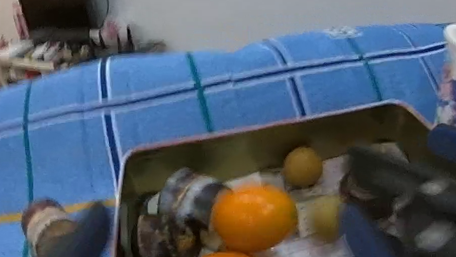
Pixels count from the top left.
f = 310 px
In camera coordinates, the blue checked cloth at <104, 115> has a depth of 0.24 metres.
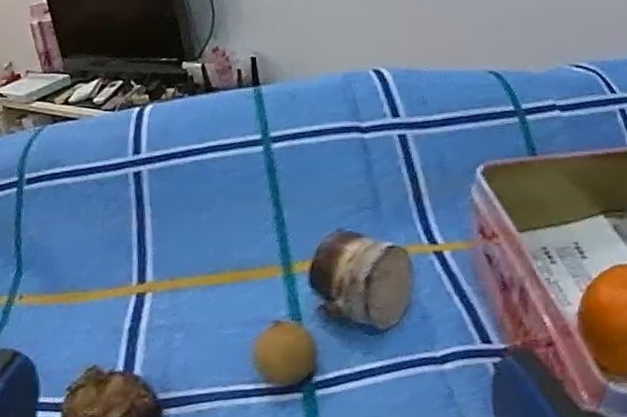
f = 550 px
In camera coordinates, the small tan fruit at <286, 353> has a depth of 0.21 metres.
